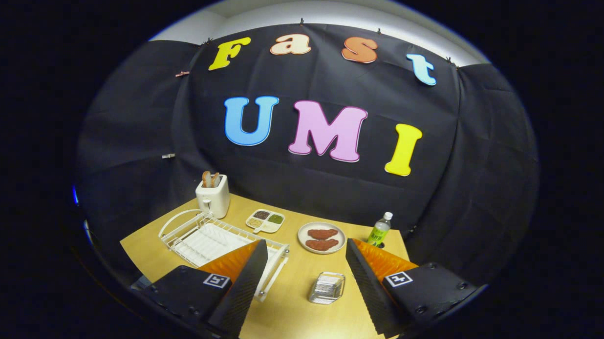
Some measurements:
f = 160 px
Which of the green-labelled bottle at <380, 230> and the white toaster at <213, 196> is at the greater distance from the camera?
=> the white toaster
Depth to the round plate at <321, 238>, please. In cm, please.
=> 57.3 cm
Give an estimate of the distance between the green-labelled bottle at <380, 230> and the white toaster at <213, 196>. In cm, please.
=> 65.7 cm
What distance separates the surface at <196, 255> from the camera (cm)?
=> 37.5 cm
how far apart the round plate at <321, 238> and the small divided condiment tray at <265, 220>
In cm, please.
=> 25.8 cm
